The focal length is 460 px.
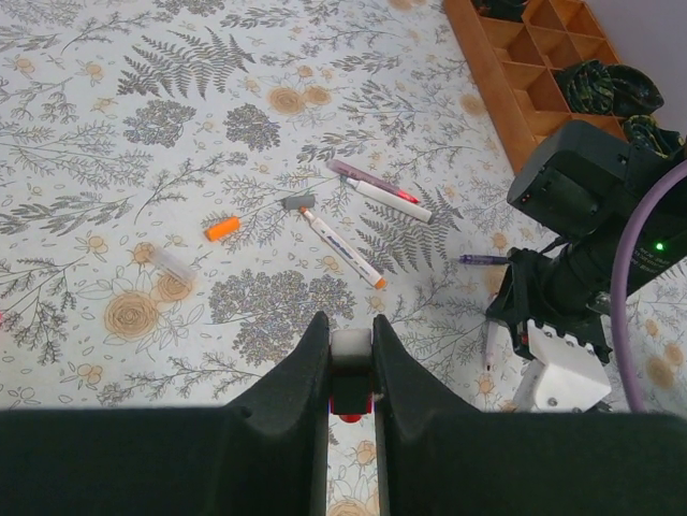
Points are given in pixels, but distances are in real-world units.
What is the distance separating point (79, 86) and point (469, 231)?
42.6cm

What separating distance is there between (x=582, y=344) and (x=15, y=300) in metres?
0.43

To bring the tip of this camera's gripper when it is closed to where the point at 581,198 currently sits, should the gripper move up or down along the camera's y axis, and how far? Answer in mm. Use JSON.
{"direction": "up", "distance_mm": 59}

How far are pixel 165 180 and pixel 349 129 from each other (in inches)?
8.36

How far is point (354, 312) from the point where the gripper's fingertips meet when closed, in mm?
287

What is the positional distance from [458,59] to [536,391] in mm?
515

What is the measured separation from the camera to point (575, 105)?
0.62m

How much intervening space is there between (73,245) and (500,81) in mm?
529

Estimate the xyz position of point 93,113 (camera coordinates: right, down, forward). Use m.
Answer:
(-0.236, -0.136, 0.444)

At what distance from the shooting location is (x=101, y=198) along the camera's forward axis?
16.12 inches

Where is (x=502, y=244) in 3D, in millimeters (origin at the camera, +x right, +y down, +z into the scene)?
(186, -16, 529)

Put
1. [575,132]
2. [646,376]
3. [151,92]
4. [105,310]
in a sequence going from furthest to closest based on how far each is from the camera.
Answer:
[646,376], [151,92], [105,310], [575,132]

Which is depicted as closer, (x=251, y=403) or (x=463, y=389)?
(x=251, y=403)

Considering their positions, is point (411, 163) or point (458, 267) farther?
point (411, 163)

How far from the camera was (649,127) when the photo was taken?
639 millimetres

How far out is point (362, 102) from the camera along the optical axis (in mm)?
561

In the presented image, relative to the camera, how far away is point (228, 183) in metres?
0.45

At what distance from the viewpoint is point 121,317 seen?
1.217 ft

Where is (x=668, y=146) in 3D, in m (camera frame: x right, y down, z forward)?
(0.453, -0.155, 0.620)

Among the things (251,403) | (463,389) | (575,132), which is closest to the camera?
(251,403)

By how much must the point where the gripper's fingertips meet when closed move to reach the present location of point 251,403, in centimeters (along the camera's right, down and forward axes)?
(-2.0, 0.5, -7.0)

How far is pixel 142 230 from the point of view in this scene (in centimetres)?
40.8

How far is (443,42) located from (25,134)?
536 millimetres

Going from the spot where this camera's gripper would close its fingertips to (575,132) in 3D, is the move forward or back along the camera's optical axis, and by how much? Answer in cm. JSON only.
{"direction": "forward", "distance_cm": 13.8}

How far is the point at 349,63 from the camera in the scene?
58.4 cm

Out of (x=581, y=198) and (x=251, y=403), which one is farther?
(x=581, y=198)

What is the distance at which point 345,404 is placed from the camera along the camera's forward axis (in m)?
0.13
